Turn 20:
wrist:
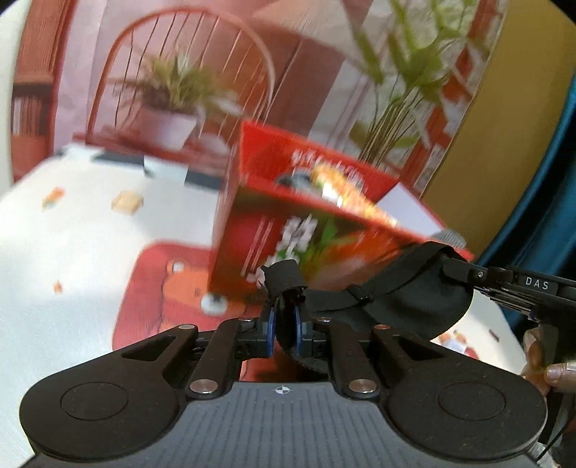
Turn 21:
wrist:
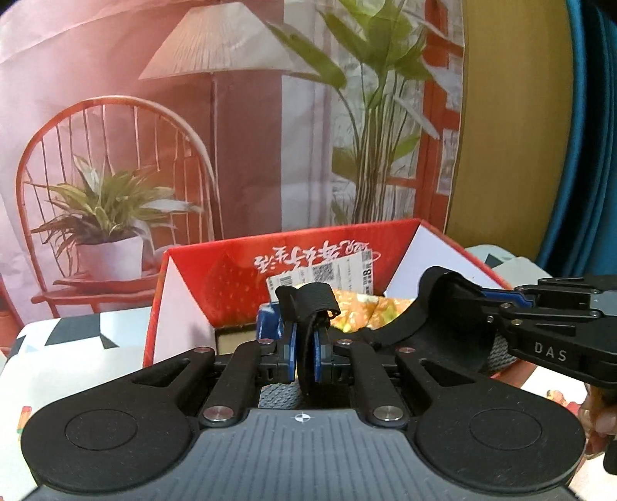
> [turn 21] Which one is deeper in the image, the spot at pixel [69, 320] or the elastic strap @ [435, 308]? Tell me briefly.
The spot at pixel [69, 320] is further.
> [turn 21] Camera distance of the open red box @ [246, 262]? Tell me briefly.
That's 12.0 in.
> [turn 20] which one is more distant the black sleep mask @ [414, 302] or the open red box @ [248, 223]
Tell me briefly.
My answer is the open red box.
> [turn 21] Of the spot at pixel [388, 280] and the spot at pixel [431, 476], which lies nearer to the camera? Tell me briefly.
The closer one is the spot at pixel [431, 476].
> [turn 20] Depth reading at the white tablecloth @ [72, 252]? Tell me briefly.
It's roughly 9.0 in from the lens.
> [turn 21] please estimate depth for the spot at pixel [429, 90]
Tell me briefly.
Roughly 18.1 in from the viewpoint.
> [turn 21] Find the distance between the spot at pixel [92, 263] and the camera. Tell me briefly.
Close to 17.5 in.
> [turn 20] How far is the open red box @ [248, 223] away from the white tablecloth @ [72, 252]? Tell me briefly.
Looks like 8.1 in.
